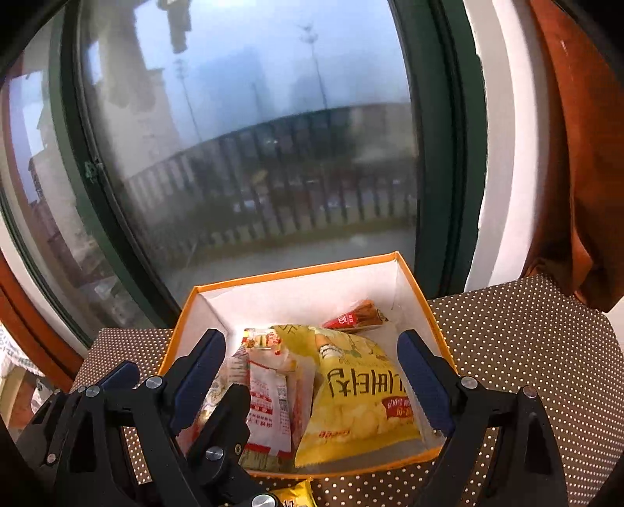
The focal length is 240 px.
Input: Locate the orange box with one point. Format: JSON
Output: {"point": [187, 312]}
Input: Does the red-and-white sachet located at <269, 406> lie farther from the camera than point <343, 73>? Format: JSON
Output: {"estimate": false}
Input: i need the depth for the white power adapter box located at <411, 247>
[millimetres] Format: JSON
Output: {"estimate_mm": null}
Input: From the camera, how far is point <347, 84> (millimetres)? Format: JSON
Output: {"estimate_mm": 329}
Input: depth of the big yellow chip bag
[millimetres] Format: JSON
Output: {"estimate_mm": 170}
